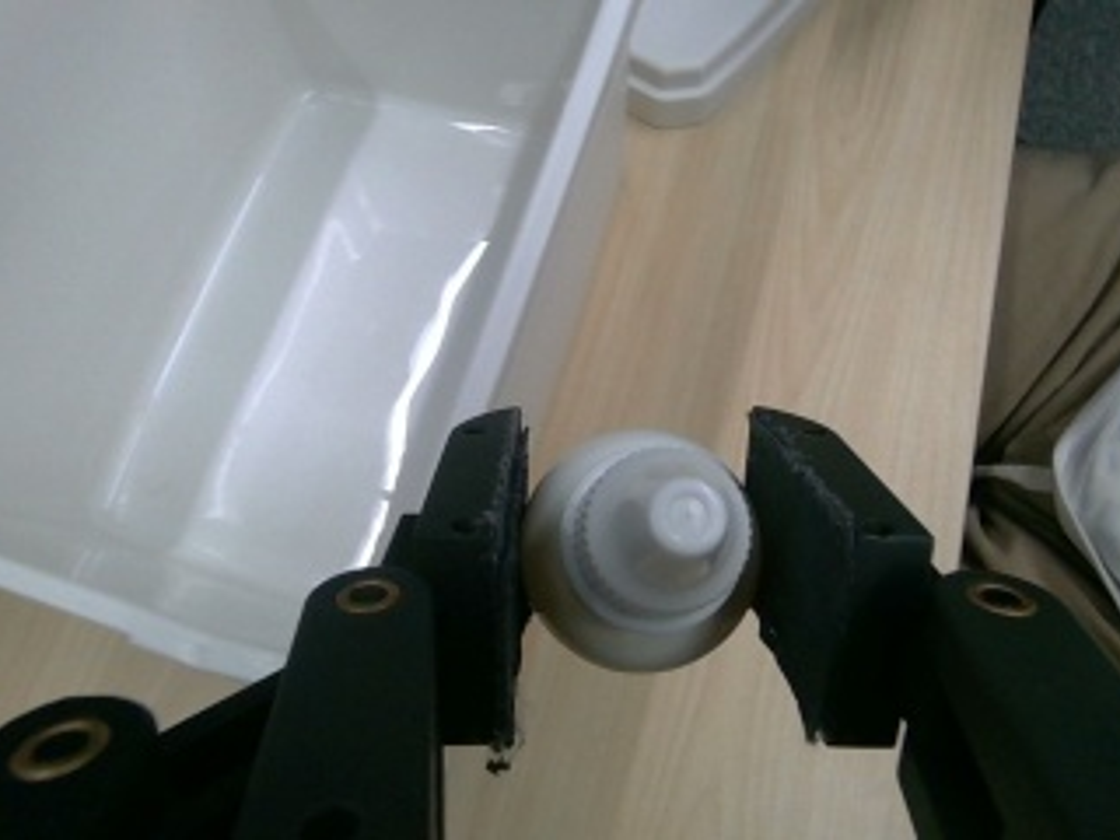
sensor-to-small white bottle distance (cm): 8.4
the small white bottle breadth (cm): 2.7
